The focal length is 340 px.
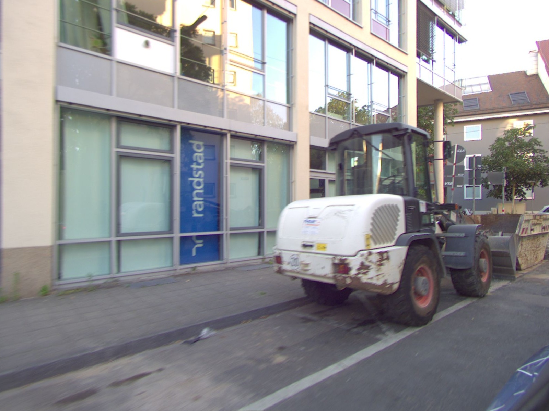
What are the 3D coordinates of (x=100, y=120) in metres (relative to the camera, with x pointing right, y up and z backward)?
(-3.26, 1.54, -6.17)

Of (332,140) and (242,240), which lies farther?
(242,240)

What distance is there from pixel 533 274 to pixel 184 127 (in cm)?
804

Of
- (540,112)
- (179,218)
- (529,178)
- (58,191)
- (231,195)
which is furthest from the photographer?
(540,112)

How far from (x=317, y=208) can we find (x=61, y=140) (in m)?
4.87

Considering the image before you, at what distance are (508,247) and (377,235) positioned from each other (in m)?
4.54

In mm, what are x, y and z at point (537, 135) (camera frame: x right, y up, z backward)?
(24531, 6288, -33317)

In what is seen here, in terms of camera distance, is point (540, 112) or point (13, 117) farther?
point (540, 112)

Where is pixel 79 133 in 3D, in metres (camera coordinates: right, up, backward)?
(-3.52, 1.26, -5.95)

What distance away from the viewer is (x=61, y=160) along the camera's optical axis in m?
6.00

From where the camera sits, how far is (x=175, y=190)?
6962 millimetres

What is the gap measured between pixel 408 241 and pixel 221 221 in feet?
15.4

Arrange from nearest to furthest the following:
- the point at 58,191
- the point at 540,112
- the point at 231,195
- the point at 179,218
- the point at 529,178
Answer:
the point at 58,191 → the point at 179,218 → the point at 231,195 → the point at 529,178 → the point at 540,112

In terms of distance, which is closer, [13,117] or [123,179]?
[13,117]

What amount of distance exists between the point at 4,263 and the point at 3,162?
146cm

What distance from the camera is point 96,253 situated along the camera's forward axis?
6126 millimetres

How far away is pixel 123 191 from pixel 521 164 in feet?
97.8

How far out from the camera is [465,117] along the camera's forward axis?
35192 mm

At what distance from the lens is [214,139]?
25.9 feet

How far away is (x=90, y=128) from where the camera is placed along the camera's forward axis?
19.8ft

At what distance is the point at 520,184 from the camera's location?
102ft

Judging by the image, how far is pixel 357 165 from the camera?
16.7ft

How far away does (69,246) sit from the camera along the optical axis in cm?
580
